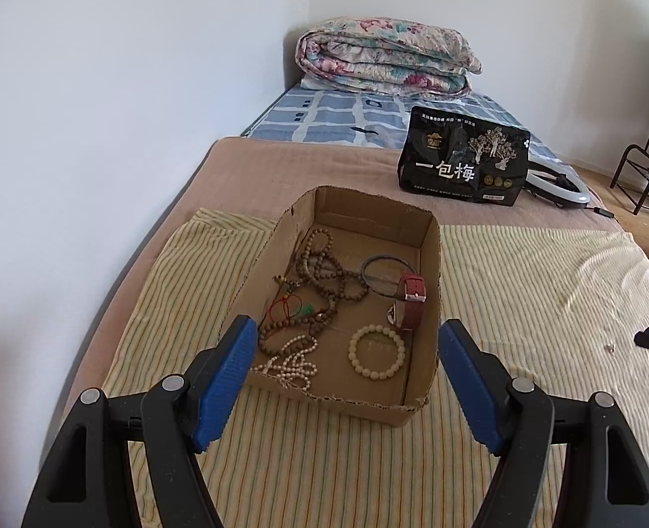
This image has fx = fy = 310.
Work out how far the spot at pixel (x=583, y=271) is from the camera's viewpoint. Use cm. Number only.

37.5

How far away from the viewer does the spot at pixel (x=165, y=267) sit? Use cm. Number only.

36.1

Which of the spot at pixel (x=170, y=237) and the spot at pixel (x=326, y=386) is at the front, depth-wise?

spot at pixel (x=326, y=386)

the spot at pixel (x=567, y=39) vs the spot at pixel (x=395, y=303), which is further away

spot at pixel (x=567, y=39)

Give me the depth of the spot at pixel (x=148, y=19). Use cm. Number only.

27.9

